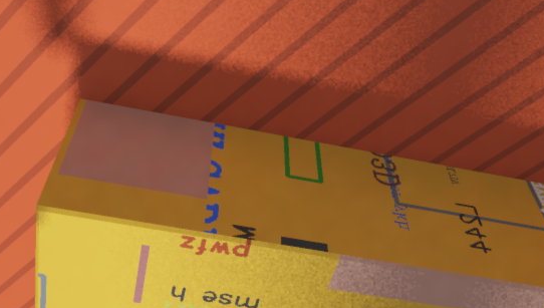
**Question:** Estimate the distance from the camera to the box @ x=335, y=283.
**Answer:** The distance from the camera to the box @ x=335, y=283 comes out to 149 millimeters.

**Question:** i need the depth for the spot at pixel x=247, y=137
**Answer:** The spot at pixel x=247, y=137 is at a depth of 172 millimeters.

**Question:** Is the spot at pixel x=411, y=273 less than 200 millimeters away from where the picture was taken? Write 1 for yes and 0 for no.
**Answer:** 1

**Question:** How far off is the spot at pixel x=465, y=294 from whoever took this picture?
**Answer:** Measured from the camera, the spot at pixel x=465, y=294 is 151 millimeters away.

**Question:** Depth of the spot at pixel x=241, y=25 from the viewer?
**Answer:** The camera is separated from the spot at pixel x=241, y=25 by 159 millimeters.

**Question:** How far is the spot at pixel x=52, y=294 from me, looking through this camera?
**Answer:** In this image, the depth of the spot at pixel x=52, y=294 is roughly 150 millimeters.

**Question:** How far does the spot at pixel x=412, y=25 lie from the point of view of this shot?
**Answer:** Along the camera's viewing axis, the spot at pixel x=412, y=25 is 159 millimeters out.

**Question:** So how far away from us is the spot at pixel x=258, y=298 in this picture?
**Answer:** From where the picture was taken, the spot at pixel x=258, y=298 is about 152 millimeters away.

